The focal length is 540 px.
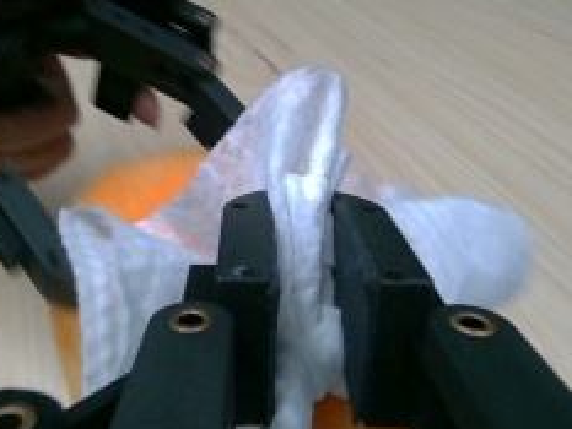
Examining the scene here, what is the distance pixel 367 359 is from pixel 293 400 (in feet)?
0.054

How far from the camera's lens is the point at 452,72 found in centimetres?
40.7

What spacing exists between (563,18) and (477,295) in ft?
1.477

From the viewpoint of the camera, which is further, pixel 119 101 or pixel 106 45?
pixel 119 101

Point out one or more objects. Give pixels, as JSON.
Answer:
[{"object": "orange plush", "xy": [133, 189]}]

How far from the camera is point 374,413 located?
77 millimetres

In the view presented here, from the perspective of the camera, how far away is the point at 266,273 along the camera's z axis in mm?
74

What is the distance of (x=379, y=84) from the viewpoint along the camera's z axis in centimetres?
39.3

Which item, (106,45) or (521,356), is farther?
(106,45)

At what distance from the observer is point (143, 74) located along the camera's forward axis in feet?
0.641

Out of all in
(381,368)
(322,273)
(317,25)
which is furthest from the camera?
(317,25)

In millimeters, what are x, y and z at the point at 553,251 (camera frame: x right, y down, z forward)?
(134, 18, 278)

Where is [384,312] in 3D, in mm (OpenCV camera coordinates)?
(13, 13, 74)

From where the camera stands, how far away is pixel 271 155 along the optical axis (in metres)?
0.123

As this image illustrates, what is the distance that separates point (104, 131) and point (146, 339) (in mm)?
315

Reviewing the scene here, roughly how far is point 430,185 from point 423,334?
0.248m

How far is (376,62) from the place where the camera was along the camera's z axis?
0.417 meters

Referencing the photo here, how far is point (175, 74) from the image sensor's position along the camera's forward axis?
193 millimetres
